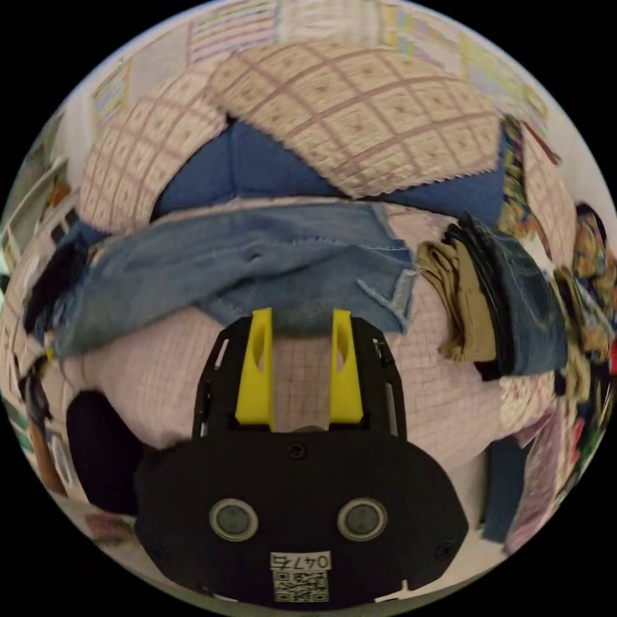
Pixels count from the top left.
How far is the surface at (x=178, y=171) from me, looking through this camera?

About 52.8 centimeters.

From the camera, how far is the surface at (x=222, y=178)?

About 62.8 centimeters.

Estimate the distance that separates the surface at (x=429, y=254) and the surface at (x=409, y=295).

About 19.6 centimeters.

